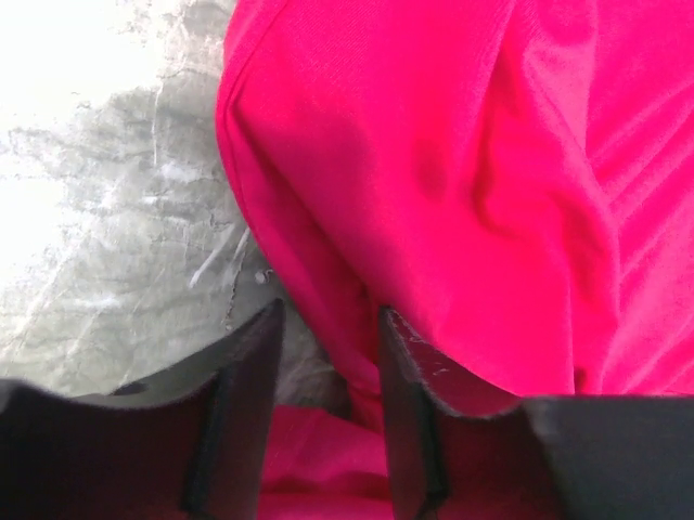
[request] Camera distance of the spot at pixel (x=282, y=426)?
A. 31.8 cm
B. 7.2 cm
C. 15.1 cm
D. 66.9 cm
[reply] C.
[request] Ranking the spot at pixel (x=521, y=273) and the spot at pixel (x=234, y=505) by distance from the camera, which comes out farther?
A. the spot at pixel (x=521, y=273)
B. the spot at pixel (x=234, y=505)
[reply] A.
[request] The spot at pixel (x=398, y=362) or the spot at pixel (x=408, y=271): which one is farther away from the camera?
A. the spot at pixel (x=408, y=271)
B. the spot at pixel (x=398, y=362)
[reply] A.
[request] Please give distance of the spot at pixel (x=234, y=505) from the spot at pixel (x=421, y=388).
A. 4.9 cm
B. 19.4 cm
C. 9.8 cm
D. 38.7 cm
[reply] A.
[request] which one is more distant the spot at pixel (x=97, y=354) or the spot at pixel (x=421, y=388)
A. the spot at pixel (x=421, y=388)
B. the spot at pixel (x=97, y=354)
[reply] B.
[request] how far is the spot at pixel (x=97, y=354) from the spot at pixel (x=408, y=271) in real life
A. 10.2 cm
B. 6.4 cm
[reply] A.
